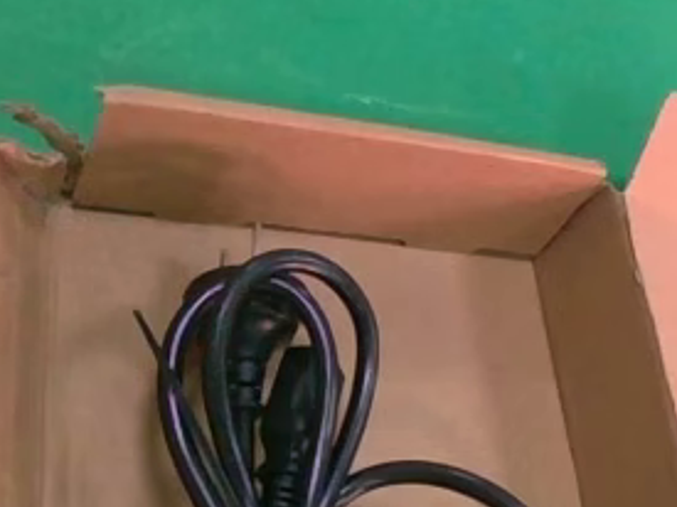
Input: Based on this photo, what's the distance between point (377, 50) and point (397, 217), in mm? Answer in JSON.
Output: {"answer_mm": 90}
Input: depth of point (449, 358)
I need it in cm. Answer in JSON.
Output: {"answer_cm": 34.3}
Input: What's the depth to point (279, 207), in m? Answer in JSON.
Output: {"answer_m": 0.326}
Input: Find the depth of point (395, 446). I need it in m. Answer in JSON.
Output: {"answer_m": 0.321}
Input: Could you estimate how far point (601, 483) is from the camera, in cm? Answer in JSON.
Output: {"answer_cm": 33.1}
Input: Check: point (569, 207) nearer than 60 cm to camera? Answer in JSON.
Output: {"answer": true}
